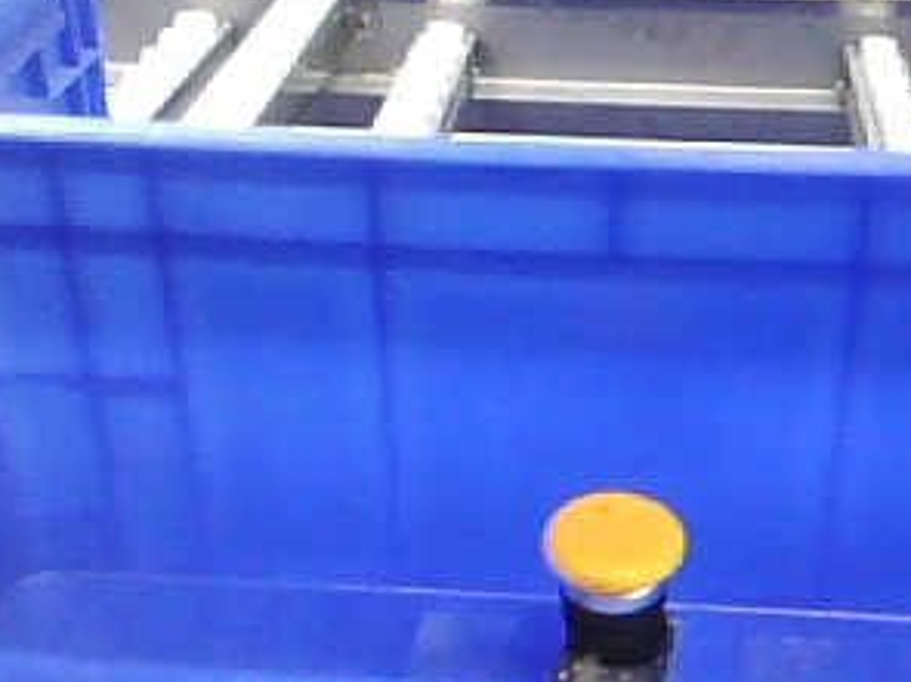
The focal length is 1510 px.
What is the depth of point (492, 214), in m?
0.421
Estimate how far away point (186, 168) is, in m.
0.424
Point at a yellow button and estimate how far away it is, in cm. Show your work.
Position in the image: (616, 544)
Edge pixels: (545, 543), (687, 543)
Size in the image = 687 − 545 = 142 px
Real size ≈ 3.7 cm
Distance = focal length × real size ÷ size in the image = 1510 × 3.7 ÷ 142 = 39.3 cm
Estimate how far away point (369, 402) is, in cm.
45.8
